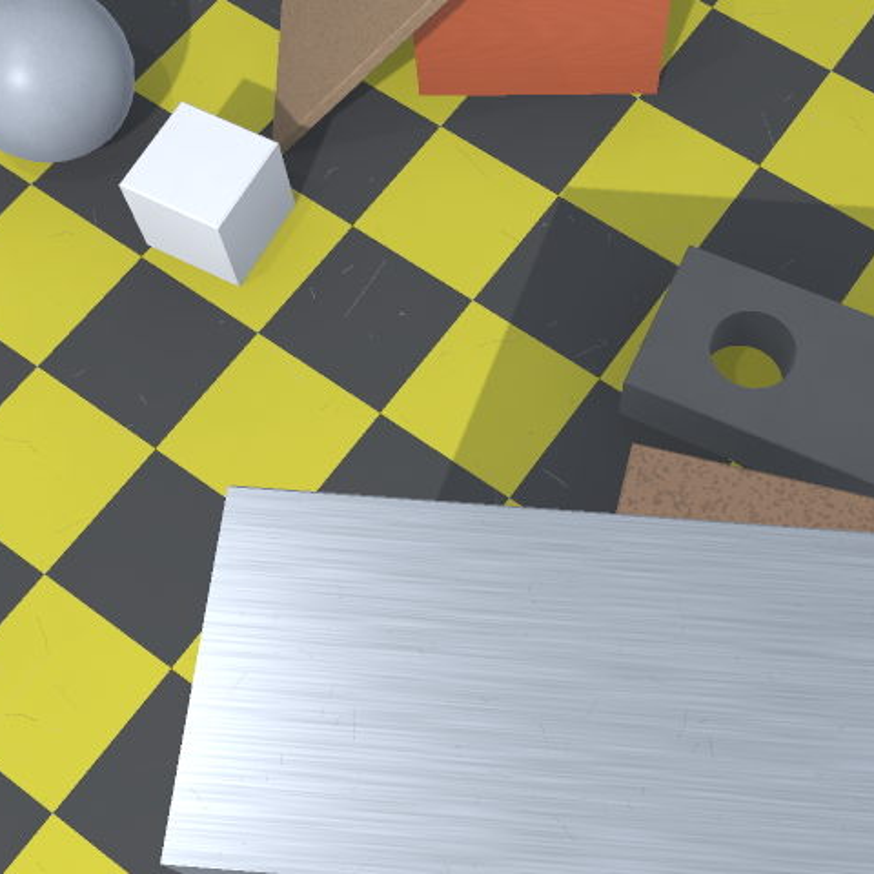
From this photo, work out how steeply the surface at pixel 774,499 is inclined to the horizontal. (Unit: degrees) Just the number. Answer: 0
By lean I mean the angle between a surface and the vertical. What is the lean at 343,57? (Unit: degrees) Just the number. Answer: 39
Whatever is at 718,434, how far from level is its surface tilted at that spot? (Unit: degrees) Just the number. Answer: 90
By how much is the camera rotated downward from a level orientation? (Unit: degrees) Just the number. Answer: 66
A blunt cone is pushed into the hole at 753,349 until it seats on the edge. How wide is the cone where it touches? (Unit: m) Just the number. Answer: 0.026
